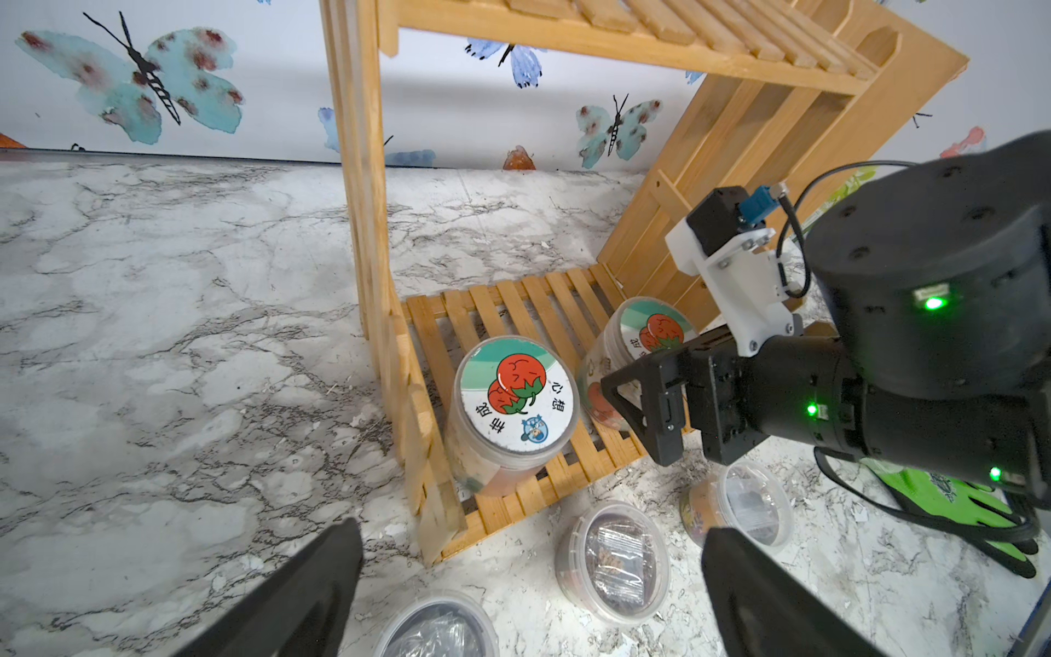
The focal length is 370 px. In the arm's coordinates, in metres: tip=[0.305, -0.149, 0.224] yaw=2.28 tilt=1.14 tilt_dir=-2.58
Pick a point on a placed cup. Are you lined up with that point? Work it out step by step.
Placed cup: pixel (611, 555)
Going straight down, the gripper lands at: (456, 592)
Error right in the picture ≈ 0.101 m
Error up in the picture ≈ 0.021 m
Picture right, in the arm's axes = (cos(yaw), sin(yaw)) = (cos(2.28), sin(2.28)) = (-0.651, 0.759)
Picture up, in the arm's axes = (-sin(yaw), cos(yaw)) = (-0.759, -0.651)
Move = error right × picture right + error up × picture up = 0.101 × (-0.651, 0.759) + 0.021 × (-0.759, -0.651) = (-0.082, 0.063) m
New position = tip + move = (0.305, -0.149) + (-0.082, 0.063) = (0.223, -0.086) m
Distance to move = √((-0.082)² + 0.063²) = 0.103 m
Lined up (within 0.02 m)? 0.103 ≥ 0.02, so no
